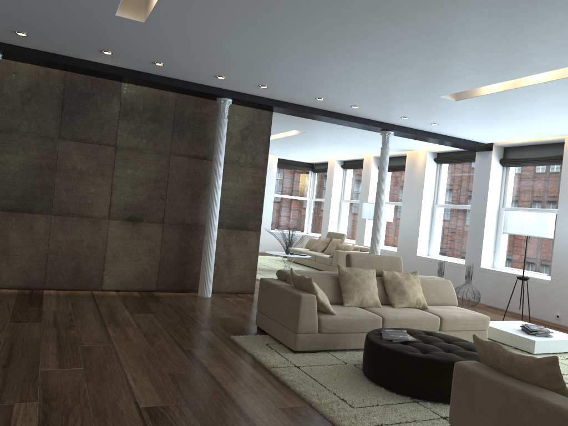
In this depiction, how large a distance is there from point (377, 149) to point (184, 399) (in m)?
8.94

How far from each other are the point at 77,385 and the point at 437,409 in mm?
2600

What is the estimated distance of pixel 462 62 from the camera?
486 centimetres

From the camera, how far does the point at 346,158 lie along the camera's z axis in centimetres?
1388

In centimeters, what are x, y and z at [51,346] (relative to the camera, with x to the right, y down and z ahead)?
(-200, 115, 424)

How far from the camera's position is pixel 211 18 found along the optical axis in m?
4.35

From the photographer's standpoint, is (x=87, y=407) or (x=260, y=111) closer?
(x=87, y=407)

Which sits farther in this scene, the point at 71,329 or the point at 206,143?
the point at 206,143

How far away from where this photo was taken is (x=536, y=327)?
5.98 m

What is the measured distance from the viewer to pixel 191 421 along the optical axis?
306 cm

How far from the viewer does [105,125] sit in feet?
22.0

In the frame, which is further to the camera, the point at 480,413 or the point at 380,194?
the point at 380,194

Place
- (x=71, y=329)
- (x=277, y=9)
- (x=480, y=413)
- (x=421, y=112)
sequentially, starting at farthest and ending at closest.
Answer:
1. (x=421, y=112)
2. (x=71, y=329)
3. (x=277, y=9)
4. (x=480, y=413)

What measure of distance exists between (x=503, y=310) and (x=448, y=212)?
2.63 metres

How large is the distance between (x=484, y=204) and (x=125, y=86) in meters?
6.71

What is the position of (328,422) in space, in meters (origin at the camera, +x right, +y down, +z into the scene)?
(0.29, 1.39, 3.25)

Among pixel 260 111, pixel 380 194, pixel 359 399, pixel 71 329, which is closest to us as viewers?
pixel 359 399

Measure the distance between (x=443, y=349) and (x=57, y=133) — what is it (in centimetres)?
537

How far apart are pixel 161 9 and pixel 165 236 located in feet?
11.9

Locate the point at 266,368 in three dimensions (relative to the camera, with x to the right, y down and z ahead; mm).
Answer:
(-151, 1338, 4245)

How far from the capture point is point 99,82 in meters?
6.65

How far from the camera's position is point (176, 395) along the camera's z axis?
3.45m

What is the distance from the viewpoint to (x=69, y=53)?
5.96m
